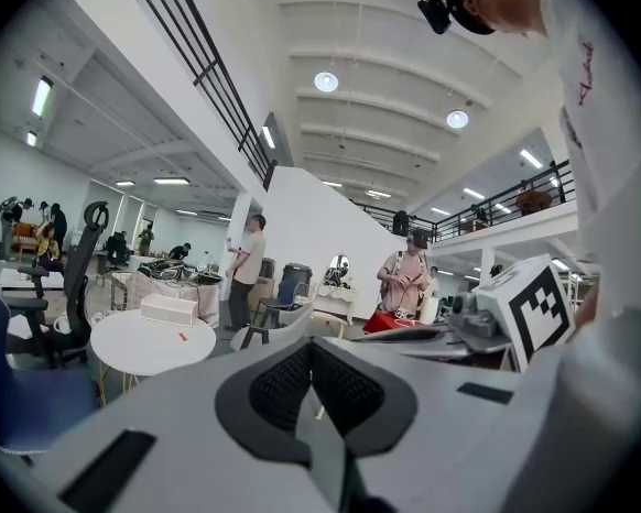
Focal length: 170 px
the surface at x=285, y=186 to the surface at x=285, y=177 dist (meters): 0.3
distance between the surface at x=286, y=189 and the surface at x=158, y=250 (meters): 4.7
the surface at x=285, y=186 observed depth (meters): 4.2
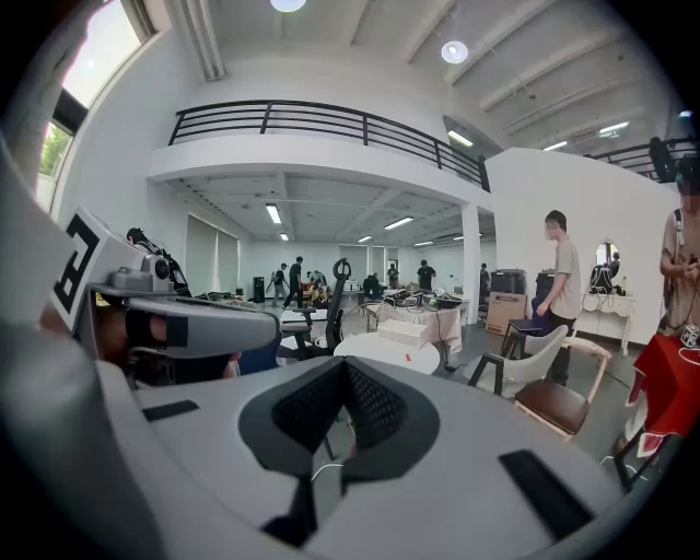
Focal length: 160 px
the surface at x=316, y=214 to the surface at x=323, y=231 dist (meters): 0.8
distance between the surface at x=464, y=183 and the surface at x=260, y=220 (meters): 5.3
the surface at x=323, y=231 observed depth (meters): 5.1
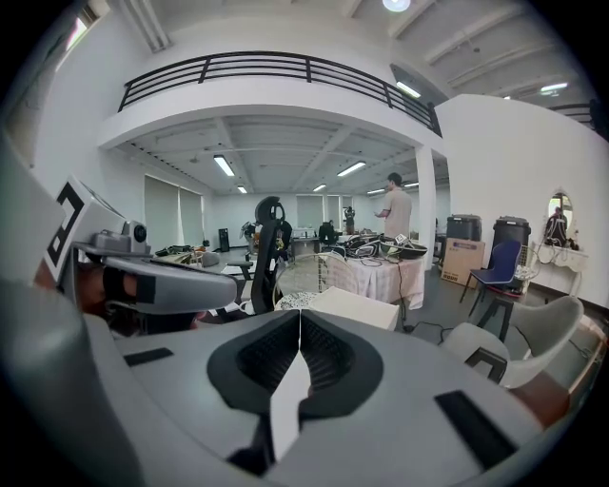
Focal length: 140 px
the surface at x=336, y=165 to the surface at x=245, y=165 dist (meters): 2.5
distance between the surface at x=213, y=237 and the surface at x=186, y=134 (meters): 4.0
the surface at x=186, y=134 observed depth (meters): 1.7
